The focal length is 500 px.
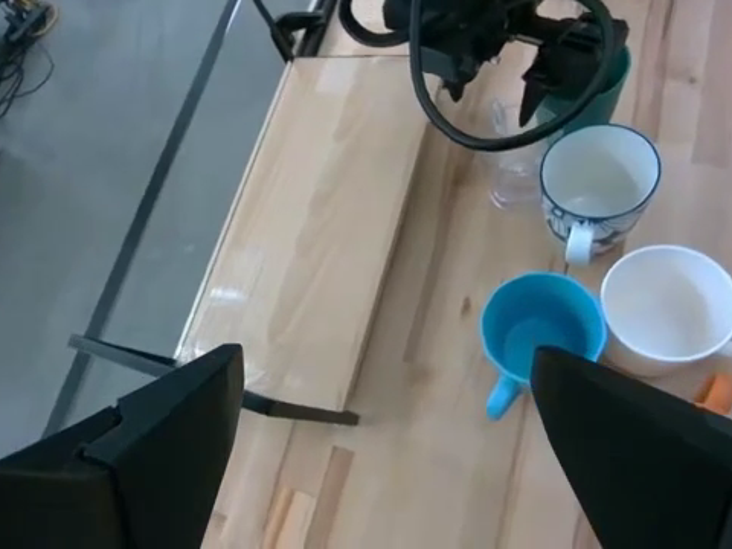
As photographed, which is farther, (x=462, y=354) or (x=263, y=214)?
(x=263, y=214)

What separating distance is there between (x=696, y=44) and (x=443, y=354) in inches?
15.95

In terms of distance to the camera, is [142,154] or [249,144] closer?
[249,144]

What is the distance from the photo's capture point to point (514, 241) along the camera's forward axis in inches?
19.63

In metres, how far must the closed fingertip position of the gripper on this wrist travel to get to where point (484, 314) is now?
0.286

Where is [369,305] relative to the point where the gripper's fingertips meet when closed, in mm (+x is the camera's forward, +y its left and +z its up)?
(362, 2, -10)

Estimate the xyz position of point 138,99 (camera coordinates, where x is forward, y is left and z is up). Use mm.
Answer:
(2113, 999, 765)

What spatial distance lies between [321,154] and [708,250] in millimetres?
384

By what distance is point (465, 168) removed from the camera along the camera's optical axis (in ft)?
1.780

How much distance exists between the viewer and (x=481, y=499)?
428mm

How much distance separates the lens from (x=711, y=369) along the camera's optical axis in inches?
16.18

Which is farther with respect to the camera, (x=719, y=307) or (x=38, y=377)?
(x=38, y=377)

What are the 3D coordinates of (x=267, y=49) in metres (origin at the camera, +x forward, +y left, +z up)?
(1.973, 0.398, 0.906)

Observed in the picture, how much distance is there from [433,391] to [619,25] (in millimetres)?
329

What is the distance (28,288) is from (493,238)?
2.076 m

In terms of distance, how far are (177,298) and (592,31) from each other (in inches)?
62.23

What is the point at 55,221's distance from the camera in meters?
2.016

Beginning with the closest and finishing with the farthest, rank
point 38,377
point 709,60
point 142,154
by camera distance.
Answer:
point 709,60 → point 38,377 → point 142,154

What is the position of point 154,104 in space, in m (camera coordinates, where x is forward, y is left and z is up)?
(2.070, 0.905, 0.728)

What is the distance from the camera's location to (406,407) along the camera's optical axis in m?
0.474

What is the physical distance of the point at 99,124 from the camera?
2132 millimetres

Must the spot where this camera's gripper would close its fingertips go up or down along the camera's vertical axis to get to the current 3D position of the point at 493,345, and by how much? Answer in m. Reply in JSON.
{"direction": "down", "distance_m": 0.038}

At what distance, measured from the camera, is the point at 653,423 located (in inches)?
2.84

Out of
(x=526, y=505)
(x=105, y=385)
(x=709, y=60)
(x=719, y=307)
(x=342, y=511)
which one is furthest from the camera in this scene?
(x=105, y=385)

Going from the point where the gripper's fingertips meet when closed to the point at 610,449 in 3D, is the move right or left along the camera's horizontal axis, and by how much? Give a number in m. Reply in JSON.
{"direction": "right", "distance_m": 0.035}

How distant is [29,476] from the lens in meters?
0.044

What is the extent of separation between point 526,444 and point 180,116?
1968 mm
